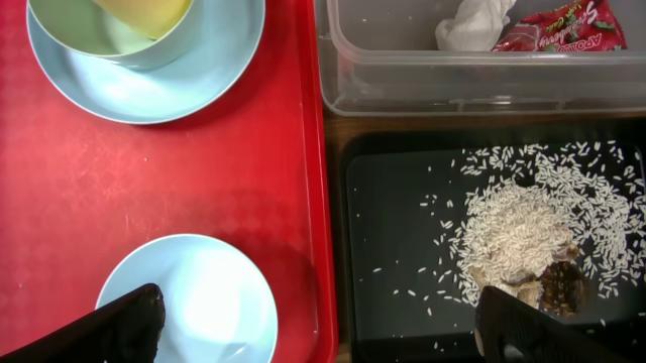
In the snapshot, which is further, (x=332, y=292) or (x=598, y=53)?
(x=332, y=292)

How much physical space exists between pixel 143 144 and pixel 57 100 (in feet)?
0.272

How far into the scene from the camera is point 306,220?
26.2cm

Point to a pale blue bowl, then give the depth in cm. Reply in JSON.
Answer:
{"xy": [101, 40], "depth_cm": 25.0}

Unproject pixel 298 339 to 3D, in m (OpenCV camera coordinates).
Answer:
(-0.017, 0.124, 0.254)

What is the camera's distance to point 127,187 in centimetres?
26.3

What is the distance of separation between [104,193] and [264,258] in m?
0.140

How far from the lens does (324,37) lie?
0.877ft

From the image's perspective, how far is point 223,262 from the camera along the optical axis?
253 millimetres

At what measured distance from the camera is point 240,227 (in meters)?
0.261

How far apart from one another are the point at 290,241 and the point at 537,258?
0.637ft

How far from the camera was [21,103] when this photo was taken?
26.8 centimetres

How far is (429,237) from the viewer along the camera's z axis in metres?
0.261

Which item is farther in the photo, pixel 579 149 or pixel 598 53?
pixel 579 149

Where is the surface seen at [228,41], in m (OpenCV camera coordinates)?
(-0.075, -0.114, 0.269)

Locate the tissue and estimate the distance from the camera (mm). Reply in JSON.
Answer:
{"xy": [472, 23], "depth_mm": 233}

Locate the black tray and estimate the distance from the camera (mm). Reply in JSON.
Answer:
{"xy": [405, 232], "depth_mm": 261}

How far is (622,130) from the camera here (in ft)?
0.880

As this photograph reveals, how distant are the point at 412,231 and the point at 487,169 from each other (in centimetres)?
8.0

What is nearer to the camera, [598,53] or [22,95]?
[598,53]
